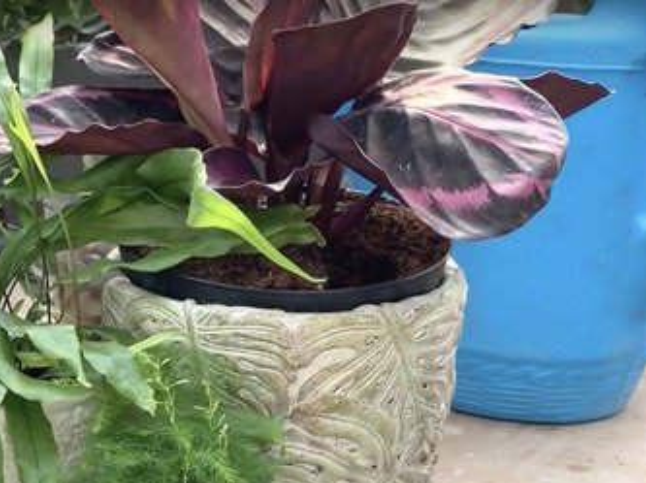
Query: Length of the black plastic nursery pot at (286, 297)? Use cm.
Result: 15.1
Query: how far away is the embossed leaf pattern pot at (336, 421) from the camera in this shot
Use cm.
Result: 96.9
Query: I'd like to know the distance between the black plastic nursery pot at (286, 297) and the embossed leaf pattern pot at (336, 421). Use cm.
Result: 6.8
